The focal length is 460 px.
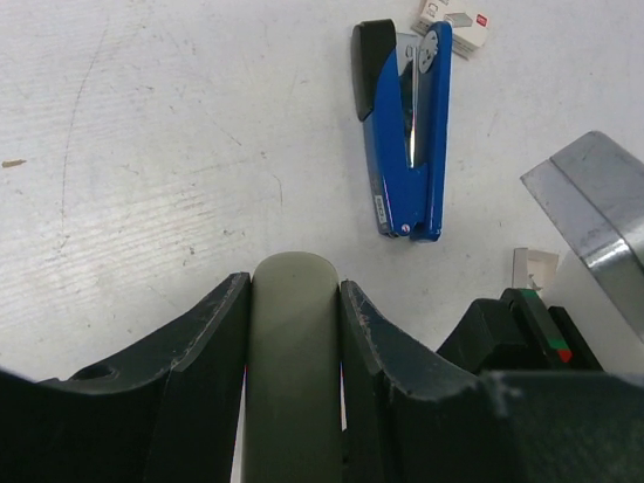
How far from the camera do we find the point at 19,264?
10.08 inches

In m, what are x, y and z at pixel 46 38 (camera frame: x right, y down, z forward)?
(-0.165, -0.122, 0.266)

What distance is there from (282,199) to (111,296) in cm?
12.1

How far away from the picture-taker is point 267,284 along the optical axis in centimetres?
13.8

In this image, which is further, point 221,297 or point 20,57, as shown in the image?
point 20,57

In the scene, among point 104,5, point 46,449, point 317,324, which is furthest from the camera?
point 104,5

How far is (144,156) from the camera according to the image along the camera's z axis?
27.9 cm

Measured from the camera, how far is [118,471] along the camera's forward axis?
56 millimetres

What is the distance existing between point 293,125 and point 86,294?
16.7cm

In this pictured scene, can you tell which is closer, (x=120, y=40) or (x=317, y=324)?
(x=317, y=324)

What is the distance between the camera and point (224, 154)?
0.963 feet

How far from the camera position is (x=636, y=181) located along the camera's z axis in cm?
10.4

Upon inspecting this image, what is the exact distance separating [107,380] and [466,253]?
307 mm

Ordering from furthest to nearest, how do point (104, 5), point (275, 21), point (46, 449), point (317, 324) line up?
point (275, 21), point (104, 5), point (317, 324), point (46, 449)

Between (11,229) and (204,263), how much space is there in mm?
110

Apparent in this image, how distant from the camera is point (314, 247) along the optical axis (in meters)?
0.308

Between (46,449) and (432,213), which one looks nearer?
(46,449)

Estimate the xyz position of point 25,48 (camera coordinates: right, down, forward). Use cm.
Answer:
(-17.5, -11.4, 26.2)

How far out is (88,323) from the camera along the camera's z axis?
0.265m

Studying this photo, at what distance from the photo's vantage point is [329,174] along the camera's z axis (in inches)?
12.35

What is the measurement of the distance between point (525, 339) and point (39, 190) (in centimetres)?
26.3

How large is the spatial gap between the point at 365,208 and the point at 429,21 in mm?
141

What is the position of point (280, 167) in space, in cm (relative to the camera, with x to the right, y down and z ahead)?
(-2.8, -4.9, 30.4)
